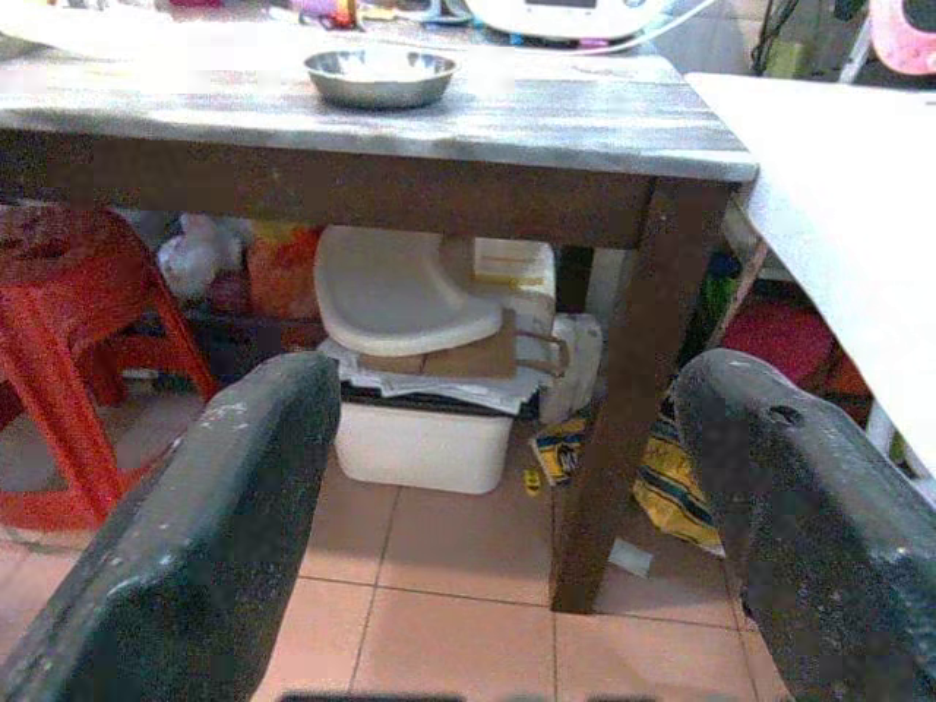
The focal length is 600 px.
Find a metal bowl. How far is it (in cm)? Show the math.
Location: (348, 87)
Endpoints: (310, 78), (449, 78)
Size in pixels = 449 - 310 = 139 px
Actual size: about 11.2 cm
Depth = focal length * actual size / size in pixels = 600 * 11.2 / 139 = 48.3 cm
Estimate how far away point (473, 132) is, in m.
0.453
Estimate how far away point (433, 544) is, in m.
0.993
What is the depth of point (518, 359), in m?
0.937
